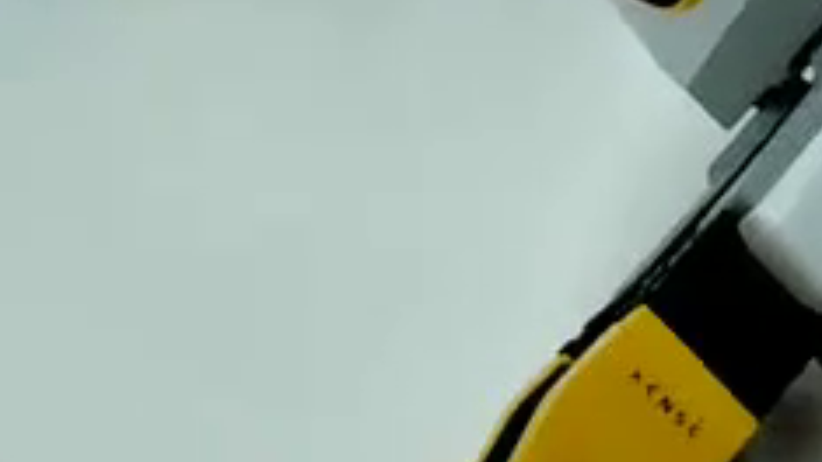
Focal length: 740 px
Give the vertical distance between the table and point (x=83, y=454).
0.0 in
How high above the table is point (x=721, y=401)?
2.3 in
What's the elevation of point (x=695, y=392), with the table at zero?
2.3 in
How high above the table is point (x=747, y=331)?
2.7 in
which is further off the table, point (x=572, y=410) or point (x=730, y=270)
point (x=730, y=270)
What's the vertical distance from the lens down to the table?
5.6 in
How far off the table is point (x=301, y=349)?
0.0 in
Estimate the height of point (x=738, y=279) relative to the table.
2.9 in
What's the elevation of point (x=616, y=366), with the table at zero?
2.4 in
